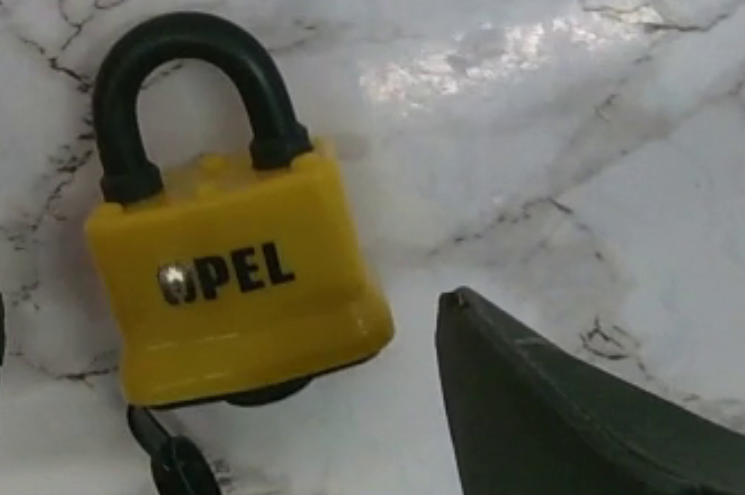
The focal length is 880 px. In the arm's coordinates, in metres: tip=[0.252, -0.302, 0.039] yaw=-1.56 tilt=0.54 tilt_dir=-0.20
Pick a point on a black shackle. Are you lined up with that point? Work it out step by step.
Black shackle: at (176, 37)
Going straight down, the gripper lands at: (218, 306)
Error right in the image ≈ -0.006 m
Error up in the image ≈ 0.043 m
Image right, in the arm's axes = (cos(yaw), sin(yaw)) = (cos(-1.56), sin(-1.56)) = (0.011, -1.000)
Image up, in the arm's axes = (-sin(yaw), cos(yaw)) = (1.000, 0.011)
Move = error right × image right + error up × image up = -0.006 × (0.011, -1.000) + 0.043 × (1.000, 0.011) = (0.043, 0.006) m
Goal = tip + move = (0.252, -0.302) + (0.043, 0.006) = (0.295, -0.296) m
Length of the move = √(0.043² + 0.006²) = 0.043 m
Lined up (within 0.02 m)? 0.043 ≥ 0.02, so no
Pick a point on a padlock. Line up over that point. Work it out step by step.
Padlock: at (241, 286)
Going straight down, the gripper lands at: (218, 306)
Error right in the image ≈ 0.003 m
Error up in the image ≈ 0.005 m
Image right, in the arm's axes = (cos(yaw), sin(yaw)) = (cos(-1.56), sin(-1.56)) = (0.011, -1.000)
Image up, in the arm's axes = (-sin(yaw), cos(yaw)) = (1.000, 0.011)
Move = error right × image right + error up × image up = 0.003 × (0.011, -1.000) + 0.005 × (1.000, 0.011) = (0.005, -0.003) m
Goal = tip + move = (0.252, -0.302) + (0.005, -0.003) = (0.257, -0.305) m
Length of the move = √(0.005² + (-0.003)²) = 0.006 m
Lined up already (within 0.02 m)? 0.006 < 0.02, so yes
